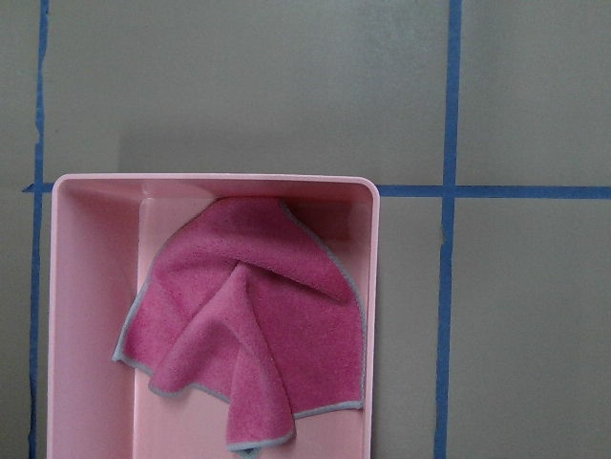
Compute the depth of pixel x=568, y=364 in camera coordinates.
14.2 in
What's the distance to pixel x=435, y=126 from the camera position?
15.0 in
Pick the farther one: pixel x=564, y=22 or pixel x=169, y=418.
pixel x=169, y=418
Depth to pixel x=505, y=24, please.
14.6 in
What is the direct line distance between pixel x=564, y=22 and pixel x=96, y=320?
18.3 in
